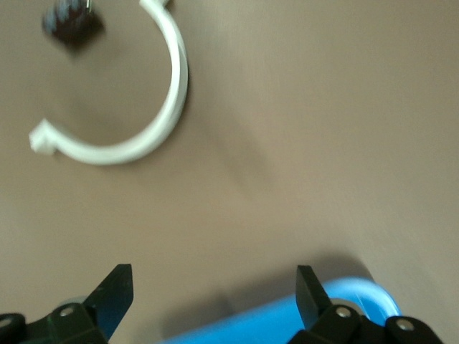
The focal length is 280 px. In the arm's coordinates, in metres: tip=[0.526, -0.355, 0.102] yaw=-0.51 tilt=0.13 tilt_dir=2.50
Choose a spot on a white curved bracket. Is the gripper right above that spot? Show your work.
White curved bracket: at (143, 140)
Going straight down, the gripper lands at: (235, 231)
Offset right in the image ≈ -0.078 m
Offset up in the image ≈ 0.089 m
Image right, in the arm's axes = (cos(yaw), sin(yaw)) = (cos(-0.51), sin(-0.51)) = (0.873, -0.488)
Image up, in the arm's axes = (-sin(yaw), cos(yaw)) = (0.488, 0.873)
Move = offset right × image right + offset up × image up = -0.078 × (0.873, -0.488) + 0.089 × (0.488, 0.873) = (-0.025, 0.116) m
Target = tip + move = (0.526, -0.355) + (-0.025, 0.116) = (0.501, -0.239) m
Length of the move = √((-0.025)² + 0.116²) = 0.119 m
Lined up (within 0.02 m)? 0.119 ≥ 0.02, so no
